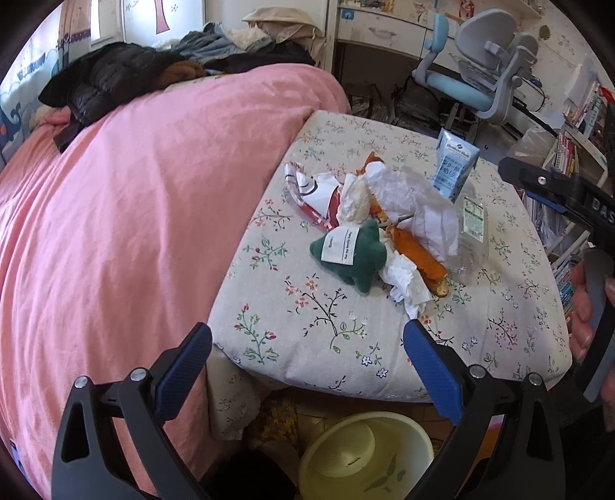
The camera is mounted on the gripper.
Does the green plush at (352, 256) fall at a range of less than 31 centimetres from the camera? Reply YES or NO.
YES
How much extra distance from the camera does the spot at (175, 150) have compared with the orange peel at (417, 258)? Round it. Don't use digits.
Four centimetres
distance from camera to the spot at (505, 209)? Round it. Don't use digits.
Thirty-two centimetres
